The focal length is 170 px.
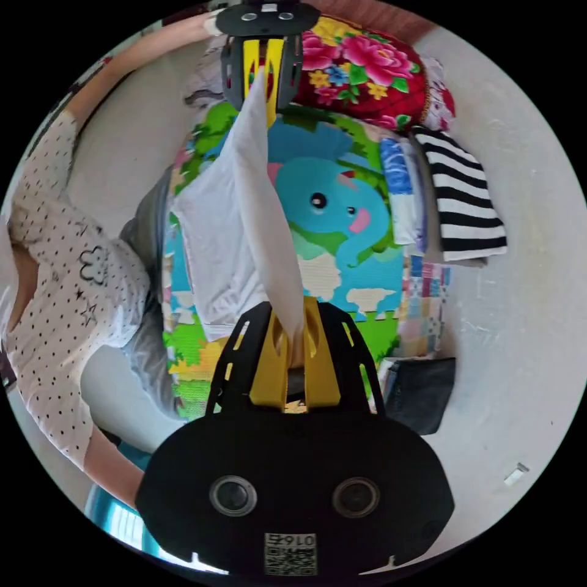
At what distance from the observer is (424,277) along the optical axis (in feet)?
2.189

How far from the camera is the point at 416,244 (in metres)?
0.546

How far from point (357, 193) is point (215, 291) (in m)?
0.584

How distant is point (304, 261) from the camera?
521 millimetres

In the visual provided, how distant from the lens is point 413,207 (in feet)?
1.629

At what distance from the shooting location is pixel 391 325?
25.13 inches

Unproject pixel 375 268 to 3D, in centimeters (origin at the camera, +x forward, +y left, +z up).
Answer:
(59.0, -28.9, 10.9)

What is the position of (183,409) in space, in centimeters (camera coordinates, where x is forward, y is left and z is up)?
(47.5, 42.0, -41.0)

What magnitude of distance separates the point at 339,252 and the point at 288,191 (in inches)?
10.23

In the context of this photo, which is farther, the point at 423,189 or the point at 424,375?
the point at 424,375

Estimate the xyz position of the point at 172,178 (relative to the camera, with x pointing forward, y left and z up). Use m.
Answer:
(0.408, 0.425, 0.409)

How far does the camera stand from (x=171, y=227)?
0.418m

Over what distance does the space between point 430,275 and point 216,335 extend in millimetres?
932

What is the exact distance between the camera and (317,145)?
0.480 meters

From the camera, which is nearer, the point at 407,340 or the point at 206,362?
the point at 206,362

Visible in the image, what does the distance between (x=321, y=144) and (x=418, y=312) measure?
81.3cm

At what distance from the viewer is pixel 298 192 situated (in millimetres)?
493

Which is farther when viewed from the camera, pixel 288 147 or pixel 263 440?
pixel 288 147

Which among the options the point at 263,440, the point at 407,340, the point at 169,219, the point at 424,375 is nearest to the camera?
the point at 263,440

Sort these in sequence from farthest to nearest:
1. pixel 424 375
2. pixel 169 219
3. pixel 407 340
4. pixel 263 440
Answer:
pixel 407 340 → pixel 424 375 → pixel 169 219 → pixel 263 440

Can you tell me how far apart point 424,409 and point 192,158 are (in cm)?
131.2

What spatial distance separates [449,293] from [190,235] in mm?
1164

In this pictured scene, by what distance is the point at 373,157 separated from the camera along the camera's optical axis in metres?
0.533
